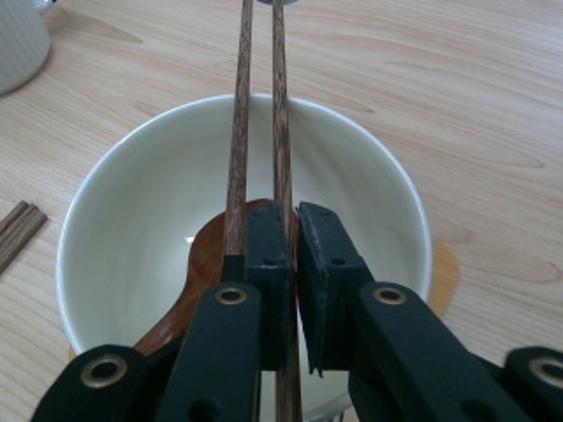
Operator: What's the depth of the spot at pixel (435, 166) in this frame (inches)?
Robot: 8.7 inches
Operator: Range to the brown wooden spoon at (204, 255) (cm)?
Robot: 14.3 centimeters
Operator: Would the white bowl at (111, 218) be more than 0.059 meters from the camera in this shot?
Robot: yes
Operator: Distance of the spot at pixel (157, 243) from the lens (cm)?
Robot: 16.8 centimeters
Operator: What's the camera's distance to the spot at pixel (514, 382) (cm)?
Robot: 5.8 centimeters
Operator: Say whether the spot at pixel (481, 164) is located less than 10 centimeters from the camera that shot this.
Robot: no
